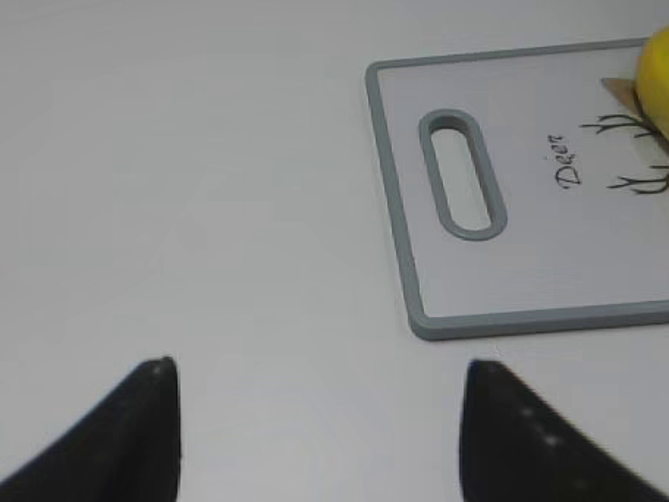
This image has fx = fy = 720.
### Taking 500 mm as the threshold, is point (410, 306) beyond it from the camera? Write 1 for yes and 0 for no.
0

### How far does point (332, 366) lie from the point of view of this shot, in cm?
It's about 37.7 cm away.

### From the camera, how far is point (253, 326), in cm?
Approximately 39.2 cm.

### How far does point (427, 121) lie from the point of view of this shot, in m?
Roughly 0.477 m.

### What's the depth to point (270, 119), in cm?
Point (270, 119) sits about 49.3 cm away.

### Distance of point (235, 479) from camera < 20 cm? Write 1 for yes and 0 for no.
0

